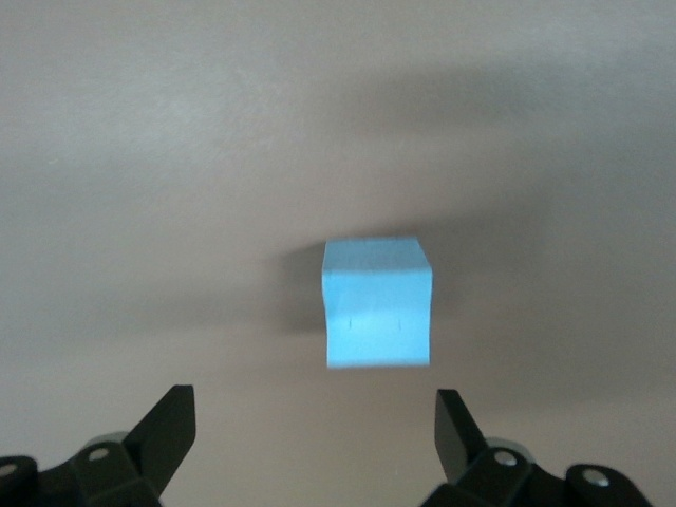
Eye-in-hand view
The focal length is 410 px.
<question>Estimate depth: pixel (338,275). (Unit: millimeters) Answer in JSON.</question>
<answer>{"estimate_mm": 216}</answer>
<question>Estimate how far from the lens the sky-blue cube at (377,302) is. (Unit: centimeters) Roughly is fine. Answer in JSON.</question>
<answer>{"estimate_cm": 22}</answer>
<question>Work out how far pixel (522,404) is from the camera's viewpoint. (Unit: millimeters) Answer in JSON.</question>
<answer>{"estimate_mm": 317}</answer>
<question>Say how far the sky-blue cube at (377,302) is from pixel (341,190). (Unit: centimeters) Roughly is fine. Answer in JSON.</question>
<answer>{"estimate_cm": 8}</answer>
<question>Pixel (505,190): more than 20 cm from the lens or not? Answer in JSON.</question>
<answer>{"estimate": true}</answer>
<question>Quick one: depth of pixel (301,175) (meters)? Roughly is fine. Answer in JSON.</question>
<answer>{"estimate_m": 0.26}</answer>
